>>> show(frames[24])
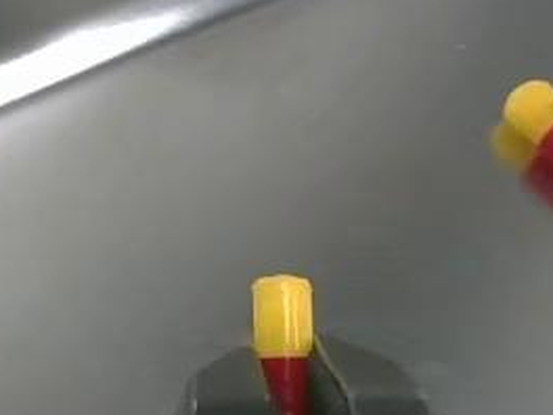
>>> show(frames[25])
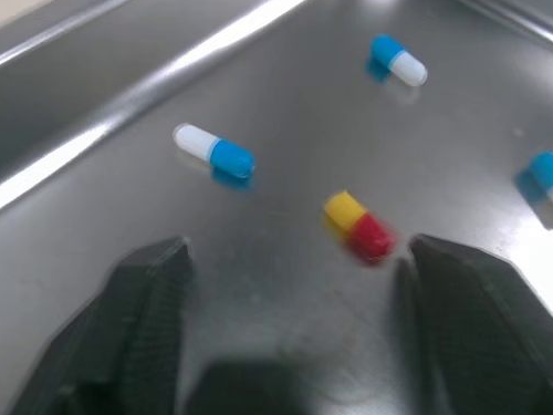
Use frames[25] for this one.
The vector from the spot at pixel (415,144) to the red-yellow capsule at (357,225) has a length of 33 mm.
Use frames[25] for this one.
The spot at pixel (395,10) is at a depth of 153 mm.
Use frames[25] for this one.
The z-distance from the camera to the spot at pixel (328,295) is 98 mm.
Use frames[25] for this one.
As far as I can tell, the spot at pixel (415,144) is 122 mm from the camera.
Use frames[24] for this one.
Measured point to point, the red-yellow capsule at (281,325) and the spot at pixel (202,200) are 24 mm apart.
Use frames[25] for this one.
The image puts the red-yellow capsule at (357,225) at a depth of 106 mm.
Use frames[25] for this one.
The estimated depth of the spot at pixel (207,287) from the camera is 98 mm.
